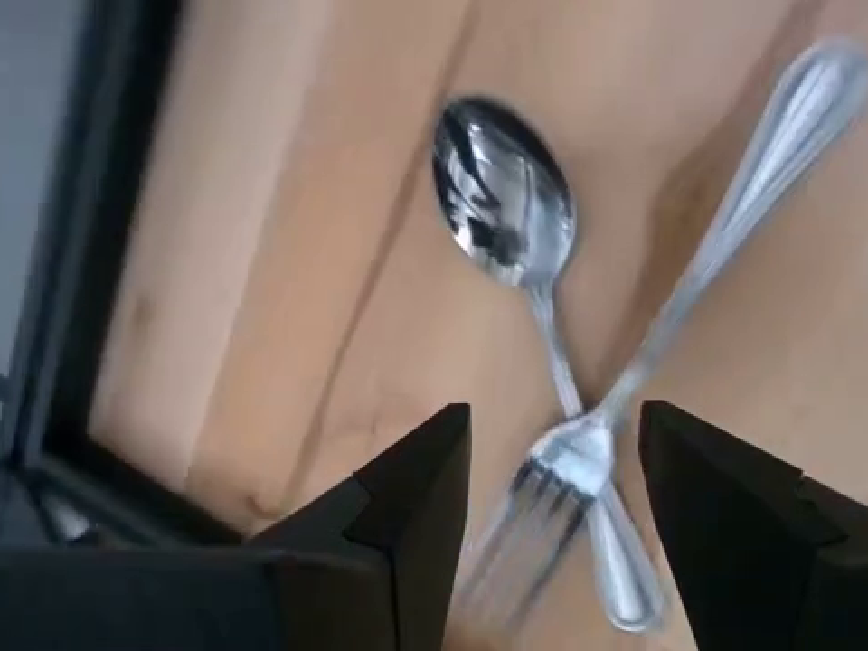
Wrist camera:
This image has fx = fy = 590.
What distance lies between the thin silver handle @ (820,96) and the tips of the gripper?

123 mm

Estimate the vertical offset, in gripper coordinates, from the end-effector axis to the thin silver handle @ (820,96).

62 mm up

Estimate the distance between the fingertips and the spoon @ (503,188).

81 mm

